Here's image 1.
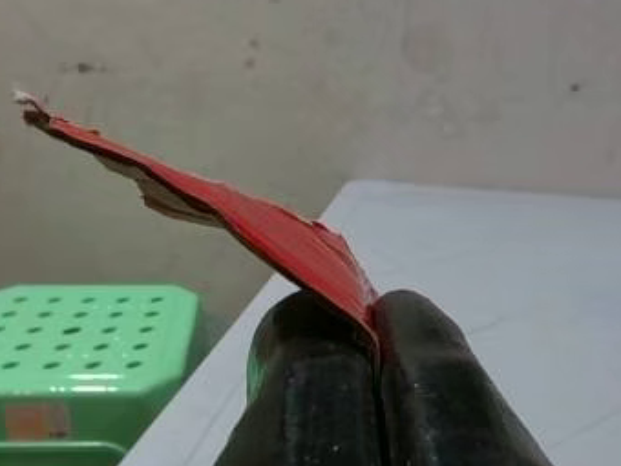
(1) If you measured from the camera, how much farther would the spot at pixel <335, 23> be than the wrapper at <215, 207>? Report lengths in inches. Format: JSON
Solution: {"answer_in": 30.4}
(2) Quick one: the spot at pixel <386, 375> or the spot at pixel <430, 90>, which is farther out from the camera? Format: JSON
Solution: {"answer": "spot at pixel <430, 90>"}
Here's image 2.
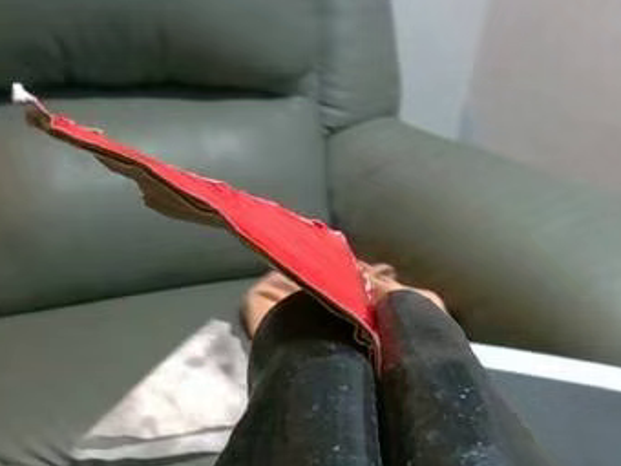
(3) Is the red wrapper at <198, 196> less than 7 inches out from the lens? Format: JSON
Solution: {"answer": true}
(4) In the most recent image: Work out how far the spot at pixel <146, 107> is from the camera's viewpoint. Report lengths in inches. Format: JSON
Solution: {"answer_in": 36.6}
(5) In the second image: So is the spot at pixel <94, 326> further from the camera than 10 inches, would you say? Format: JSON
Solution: {"answer": true}
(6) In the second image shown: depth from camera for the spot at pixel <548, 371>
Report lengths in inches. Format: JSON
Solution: {"answer_in": 17.4}
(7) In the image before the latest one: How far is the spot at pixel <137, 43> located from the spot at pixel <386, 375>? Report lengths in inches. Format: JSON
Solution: {"answer_in": 34.0}
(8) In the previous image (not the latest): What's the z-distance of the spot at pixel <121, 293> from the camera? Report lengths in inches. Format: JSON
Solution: {"answer_in": 33.1}
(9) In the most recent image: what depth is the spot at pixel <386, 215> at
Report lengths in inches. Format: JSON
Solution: {"answer_in": 37.4}
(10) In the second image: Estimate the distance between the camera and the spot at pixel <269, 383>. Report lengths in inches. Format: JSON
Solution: {"answer_in": 2.8}
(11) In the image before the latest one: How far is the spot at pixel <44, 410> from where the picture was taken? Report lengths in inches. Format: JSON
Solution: {"answer_in": 25.8}
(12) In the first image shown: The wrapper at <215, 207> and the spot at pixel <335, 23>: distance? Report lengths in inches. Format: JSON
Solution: {"answer_in": 31.8}
